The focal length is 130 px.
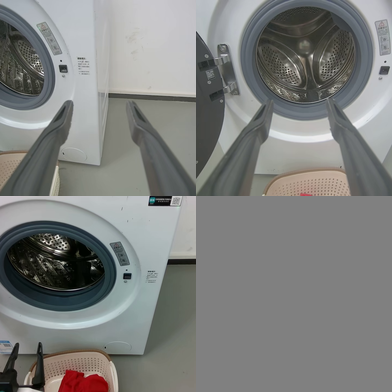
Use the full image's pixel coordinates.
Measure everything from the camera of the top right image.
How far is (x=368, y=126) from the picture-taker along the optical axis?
15.55 inches

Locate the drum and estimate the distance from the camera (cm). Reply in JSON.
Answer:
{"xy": [306, 54], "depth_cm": 69.2}

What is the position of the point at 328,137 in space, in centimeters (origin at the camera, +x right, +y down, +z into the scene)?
(11.2, 12.9, 43.8)

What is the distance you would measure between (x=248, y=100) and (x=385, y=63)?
0.389 metres

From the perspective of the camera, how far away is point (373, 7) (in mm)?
259

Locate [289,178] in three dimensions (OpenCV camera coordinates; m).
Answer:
(-0.015, 0.265, 0.444)

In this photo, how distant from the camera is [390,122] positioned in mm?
385

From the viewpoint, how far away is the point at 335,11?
0.887ft

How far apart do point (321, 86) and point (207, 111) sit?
58.6cm

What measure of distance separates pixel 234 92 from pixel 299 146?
0.885 ft

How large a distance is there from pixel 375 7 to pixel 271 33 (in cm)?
50.1

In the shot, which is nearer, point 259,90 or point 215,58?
point 215,58

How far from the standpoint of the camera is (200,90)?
0.957ft

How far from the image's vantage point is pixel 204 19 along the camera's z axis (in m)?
0.286

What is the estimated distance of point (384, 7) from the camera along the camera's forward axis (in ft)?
0.839

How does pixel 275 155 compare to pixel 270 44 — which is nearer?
pixel 275 155

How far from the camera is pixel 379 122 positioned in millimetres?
385

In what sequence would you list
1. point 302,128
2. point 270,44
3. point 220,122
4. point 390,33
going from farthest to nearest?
point 270,44 → point 302,128 → point 220,122 → point 390,33
